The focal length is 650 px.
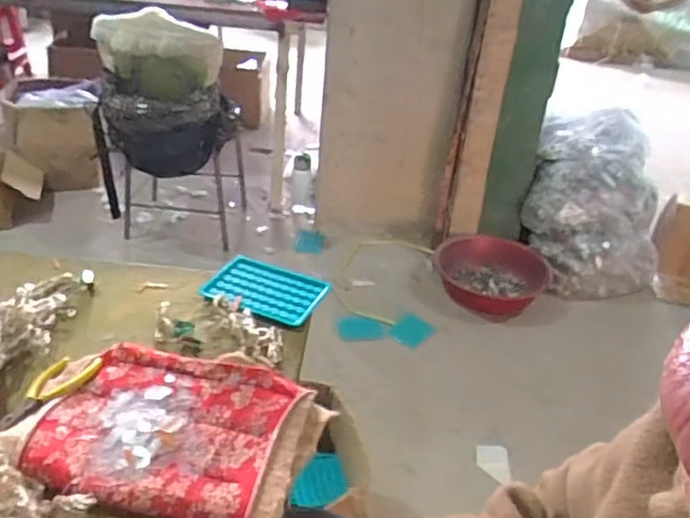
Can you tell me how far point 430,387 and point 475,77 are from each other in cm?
82.8

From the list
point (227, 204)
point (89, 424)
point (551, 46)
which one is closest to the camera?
point (89, 424)

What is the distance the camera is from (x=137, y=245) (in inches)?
83.82

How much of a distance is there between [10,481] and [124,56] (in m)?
1.489

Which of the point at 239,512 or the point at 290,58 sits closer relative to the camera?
the point at 239,512

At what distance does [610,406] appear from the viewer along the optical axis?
1487 millimetres

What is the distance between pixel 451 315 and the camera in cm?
184.0

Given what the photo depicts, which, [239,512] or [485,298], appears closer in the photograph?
[239,512]

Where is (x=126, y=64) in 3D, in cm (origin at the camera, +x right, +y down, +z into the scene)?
(-58.5, -52.1, 174.3)

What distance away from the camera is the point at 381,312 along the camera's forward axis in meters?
1.824

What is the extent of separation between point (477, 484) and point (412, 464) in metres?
0.138

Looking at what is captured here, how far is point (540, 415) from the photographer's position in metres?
1.483

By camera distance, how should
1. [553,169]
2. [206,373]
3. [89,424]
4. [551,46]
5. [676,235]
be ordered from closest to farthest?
[89,424], [206,373], [551,46], [553,169], [676,235]

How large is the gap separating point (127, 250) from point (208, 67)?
0.707 metres

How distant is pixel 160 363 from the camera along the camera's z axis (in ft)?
1.995

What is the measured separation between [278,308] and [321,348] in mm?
976

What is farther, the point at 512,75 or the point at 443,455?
the point at 512,75

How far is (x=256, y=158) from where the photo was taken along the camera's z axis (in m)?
2.703

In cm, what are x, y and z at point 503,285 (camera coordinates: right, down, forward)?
(46.4, 7.9, 190.9)

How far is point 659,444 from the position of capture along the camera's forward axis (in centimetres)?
27.4

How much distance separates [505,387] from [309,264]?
0.794 m

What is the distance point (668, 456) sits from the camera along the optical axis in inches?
10.61

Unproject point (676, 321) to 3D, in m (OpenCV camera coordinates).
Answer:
(0.898, 0.170, 1.765)
